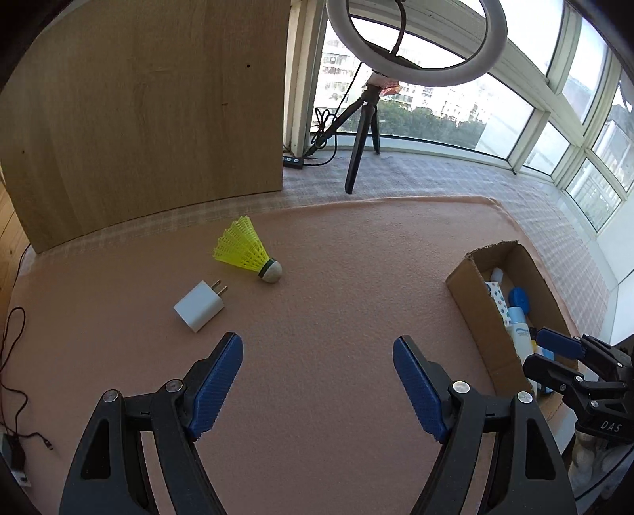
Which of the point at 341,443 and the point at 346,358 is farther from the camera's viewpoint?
the point at 346,358

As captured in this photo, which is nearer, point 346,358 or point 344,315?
point 346,358

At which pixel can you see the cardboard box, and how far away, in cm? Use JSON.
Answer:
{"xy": [476, 313], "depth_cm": 26.5}

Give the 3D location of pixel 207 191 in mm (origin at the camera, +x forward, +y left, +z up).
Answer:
(334, 170, 120)

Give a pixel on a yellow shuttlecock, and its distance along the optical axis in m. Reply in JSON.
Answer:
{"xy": [248, 250], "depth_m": 0.257}

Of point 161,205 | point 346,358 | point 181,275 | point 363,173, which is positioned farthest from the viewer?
point 363,173

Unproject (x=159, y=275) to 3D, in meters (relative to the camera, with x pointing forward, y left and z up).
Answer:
(0.263, 0.202, -0.007)

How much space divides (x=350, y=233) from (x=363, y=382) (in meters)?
0.20

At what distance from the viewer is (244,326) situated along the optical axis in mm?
246

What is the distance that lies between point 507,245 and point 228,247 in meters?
0.40

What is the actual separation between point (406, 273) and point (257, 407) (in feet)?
0.81

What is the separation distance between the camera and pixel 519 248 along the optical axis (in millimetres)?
312

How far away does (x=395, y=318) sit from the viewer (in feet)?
0.90

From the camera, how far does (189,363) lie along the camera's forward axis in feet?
0.70

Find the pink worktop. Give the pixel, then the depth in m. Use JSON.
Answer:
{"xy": [337, 277], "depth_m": 0.298}

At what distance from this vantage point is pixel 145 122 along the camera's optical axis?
22.0cm

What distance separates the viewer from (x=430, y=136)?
0.56 meters

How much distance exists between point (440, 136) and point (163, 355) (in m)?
0.80

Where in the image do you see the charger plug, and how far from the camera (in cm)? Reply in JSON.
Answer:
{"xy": [200, 305], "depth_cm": 22.7}

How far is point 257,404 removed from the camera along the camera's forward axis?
0.20 meters

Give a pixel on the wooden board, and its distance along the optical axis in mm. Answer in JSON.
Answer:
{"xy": [159, 103], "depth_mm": 211}

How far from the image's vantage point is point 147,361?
202 millimetres
